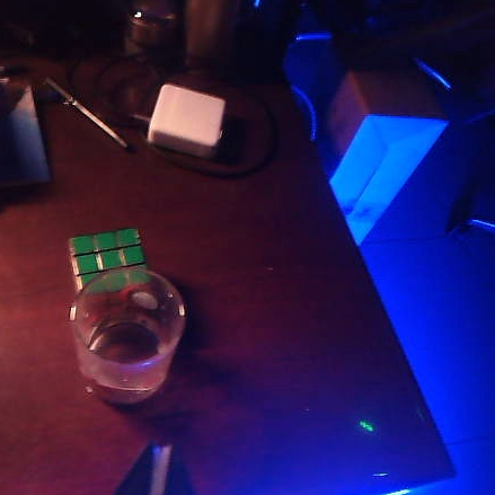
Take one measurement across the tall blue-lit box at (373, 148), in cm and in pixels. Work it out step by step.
Real size ≈ 14.7 cm
Opposite edges: (327, 114), (410, 175)
Size in pixels = √((410 - 327)² + (175 - 114)²) = 103 px
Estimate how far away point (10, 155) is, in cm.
53.2
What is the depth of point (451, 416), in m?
1.29
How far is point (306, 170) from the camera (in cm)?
61.2
